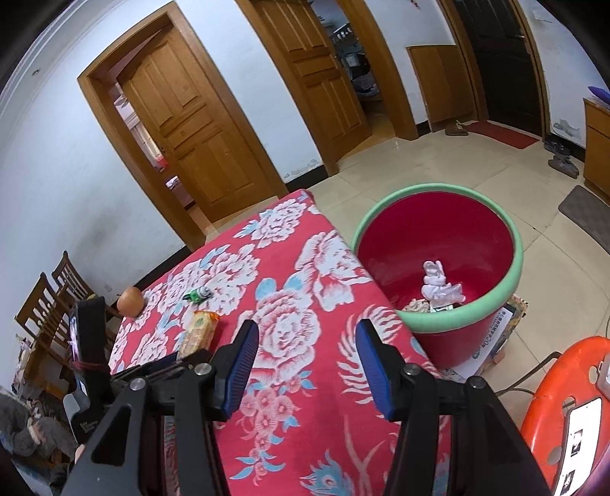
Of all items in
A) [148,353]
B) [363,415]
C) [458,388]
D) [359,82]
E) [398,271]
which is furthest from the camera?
[359,82]

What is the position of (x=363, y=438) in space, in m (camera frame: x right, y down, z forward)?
(0.041, 0.126, 0.132)

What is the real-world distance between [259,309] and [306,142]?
167.5 cm

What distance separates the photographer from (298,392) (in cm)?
18.2

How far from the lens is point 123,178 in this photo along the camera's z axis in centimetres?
133.4

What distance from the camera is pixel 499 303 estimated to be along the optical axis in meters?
0.166

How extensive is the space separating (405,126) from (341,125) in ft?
2.032

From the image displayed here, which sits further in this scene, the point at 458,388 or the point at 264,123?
the point at 264,123

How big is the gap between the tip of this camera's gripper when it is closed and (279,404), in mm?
102

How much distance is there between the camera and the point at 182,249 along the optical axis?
6.087 ft

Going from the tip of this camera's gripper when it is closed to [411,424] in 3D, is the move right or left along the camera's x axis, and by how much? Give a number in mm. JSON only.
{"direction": "right", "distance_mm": 30}

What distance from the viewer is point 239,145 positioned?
5.532ft

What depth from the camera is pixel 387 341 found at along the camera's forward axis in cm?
17.9

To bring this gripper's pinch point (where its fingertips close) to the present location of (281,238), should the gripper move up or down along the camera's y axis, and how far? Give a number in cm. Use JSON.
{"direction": "up", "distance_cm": 7.9}

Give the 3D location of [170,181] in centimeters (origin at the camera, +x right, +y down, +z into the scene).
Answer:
(-191.9, -118.9, 277.8)

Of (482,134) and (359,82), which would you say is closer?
(482,134)

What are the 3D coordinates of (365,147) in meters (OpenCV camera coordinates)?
(0.587, -1.161, 2.036)

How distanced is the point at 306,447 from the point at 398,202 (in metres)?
0.355

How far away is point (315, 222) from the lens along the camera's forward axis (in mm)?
359

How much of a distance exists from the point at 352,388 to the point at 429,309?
0.333 metres

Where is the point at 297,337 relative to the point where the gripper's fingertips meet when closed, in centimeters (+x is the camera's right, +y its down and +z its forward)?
(-1.0, 3.5, 9.6)

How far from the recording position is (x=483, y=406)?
2.01 inches

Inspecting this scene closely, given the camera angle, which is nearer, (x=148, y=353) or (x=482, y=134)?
(x=148, y=353)

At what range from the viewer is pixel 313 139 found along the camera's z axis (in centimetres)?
162.2

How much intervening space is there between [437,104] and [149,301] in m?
2.542

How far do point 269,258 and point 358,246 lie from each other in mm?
134

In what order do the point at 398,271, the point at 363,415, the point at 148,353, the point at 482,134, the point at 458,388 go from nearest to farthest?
the point at 458,388
the point at 363,415
the point at 148,353
the point at 398,271
the point at 482,134
